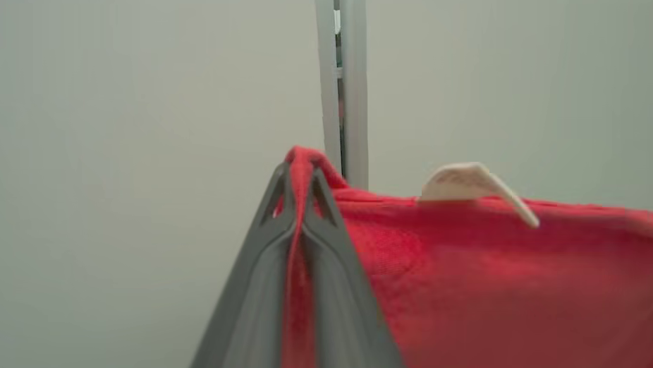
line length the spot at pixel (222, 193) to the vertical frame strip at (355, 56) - 30 cm
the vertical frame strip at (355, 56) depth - 54 cm
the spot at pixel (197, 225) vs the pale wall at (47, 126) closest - the pale wall at (47, 126)
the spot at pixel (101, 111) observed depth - 40 cm
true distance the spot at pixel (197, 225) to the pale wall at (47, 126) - 24 cm
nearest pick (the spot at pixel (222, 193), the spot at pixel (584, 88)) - the spot at pixel (222, 193)
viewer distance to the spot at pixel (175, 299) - 53 cm
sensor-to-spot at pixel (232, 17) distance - 44 cm
